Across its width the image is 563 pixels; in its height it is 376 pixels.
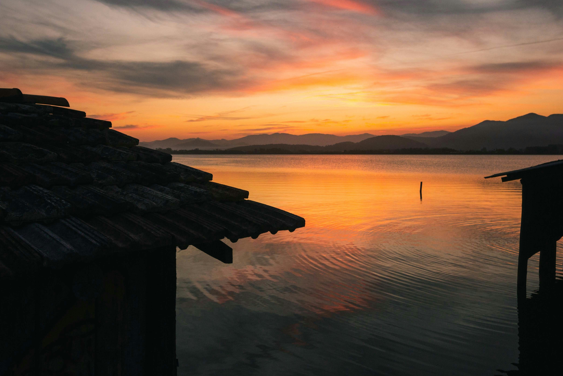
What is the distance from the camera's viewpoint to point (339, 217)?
31.2 meters

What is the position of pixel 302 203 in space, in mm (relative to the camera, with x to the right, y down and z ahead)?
(2055, 1493, 39114)

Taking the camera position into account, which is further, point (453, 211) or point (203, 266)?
point (453, 211)

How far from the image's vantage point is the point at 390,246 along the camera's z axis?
21.5 meters

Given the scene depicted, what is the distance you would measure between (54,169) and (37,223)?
1109mm

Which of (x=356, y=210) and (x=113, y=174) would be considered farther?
(x=356, y=210)

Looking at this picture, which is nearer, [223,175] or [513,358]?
[513,358]

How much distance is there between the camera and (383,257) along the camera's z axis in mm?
19121

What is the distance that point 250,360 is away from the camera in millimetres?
9644

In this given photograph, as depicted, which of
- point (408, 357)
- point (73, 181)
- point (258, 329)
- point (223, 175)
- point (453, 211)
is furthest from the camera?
point (223, 175)

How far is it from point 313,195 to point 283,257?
92.5ft

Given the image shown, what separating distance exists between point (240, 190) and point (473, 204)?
3953cm

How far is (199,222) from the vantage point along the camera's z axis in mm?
3395

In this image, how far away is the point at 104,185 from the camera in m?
3.62

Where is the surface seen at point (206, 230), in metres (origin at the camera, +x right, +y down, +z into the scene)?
(-0.61, 0.34, 3.29)

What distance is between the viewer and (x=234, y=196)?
419 cm

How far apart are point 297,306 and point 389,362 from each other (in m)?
4.14

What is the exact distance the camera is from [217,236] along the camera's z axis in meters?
3.33

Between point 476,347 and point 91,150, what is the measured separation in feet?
33.2

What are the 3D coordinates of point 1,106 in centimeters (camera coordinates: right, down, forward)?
(-349, -101, 501)

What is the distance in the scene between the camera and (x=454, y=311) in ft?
40.6

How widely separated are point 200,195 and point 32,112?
2897 mm

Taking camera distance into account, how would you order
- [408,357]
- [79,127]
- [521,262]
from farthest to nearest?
[521,262] > [408,357] > [79,127]
